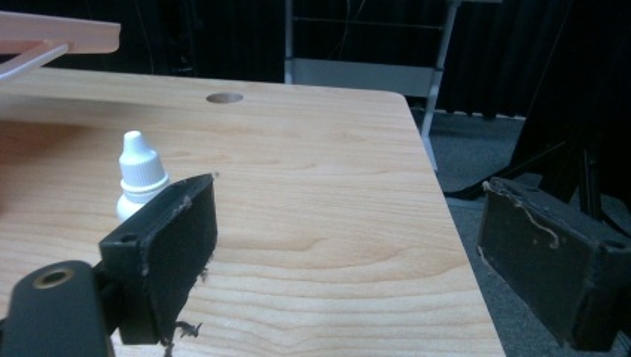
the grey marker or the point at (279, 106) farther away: No grey marker in view.
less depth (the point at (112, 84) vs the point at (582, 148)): The point at (112, 84).
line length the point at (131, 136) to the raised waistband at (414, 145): No raised waistband in this image.
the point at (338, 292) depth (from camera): 176 mm.
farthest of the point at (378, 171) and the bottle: The point at (378, 171).
